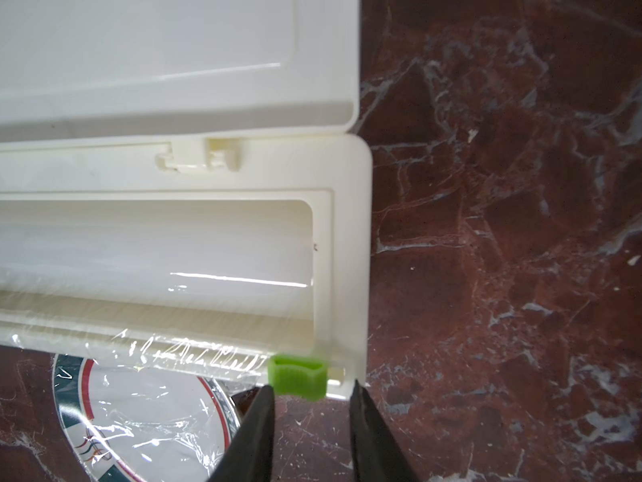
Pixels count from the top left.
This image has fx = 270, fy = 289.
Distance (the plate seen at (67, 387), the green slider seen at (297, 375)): 10.3 inches.
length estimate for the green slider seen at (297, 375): 0.9 inches.
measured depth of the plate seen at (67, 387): 9.3 inches.
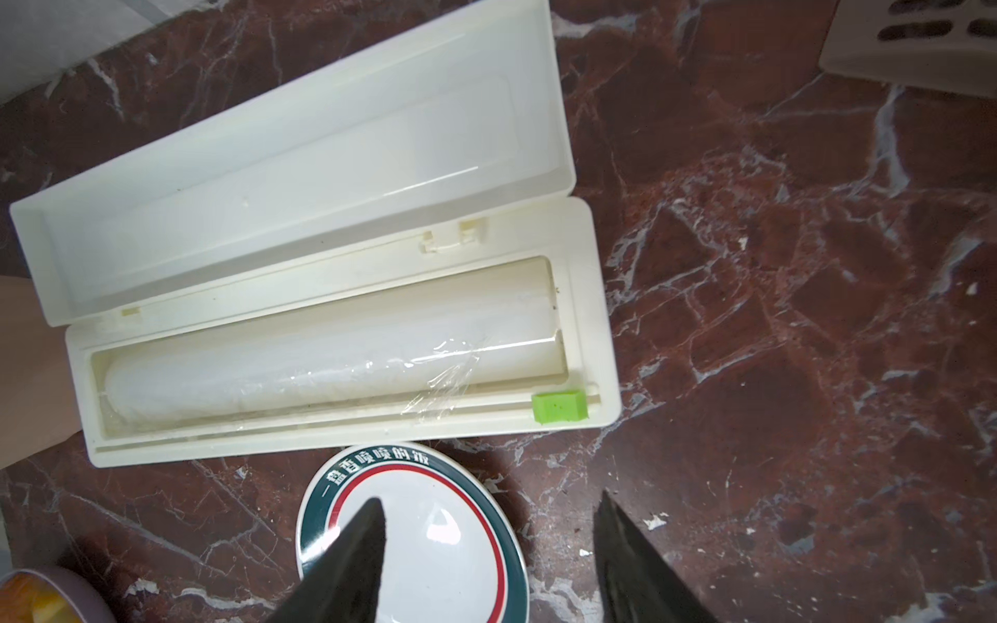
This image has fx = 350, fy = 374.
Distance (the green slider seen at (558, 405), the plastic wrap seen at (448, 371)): 2.1 inches.
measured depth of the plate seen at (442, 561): 10.1 inches.
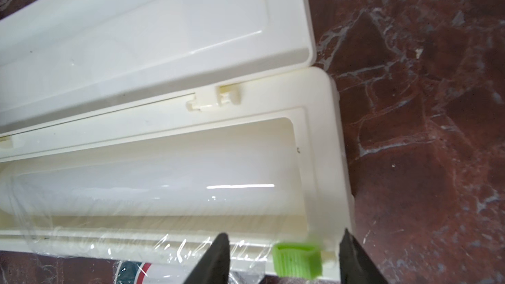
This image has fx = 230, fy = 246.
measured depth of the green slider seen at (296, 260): 3.9 inches.
